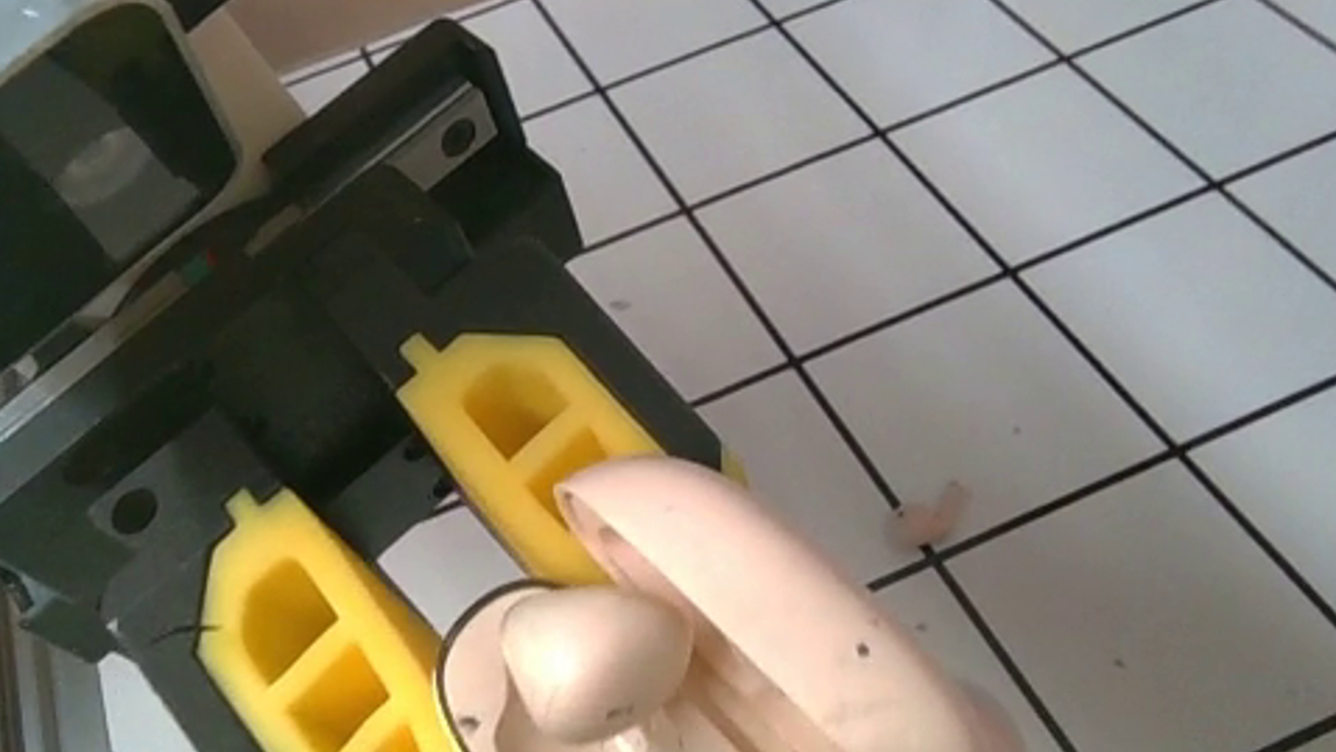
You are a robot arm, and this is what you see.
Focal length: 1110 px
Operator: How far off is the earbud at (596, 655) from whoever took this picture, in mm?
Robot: Roughly 105 millimeters.
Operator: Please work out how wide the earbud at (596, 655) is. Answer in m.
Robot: Approximately 0.018 meters.
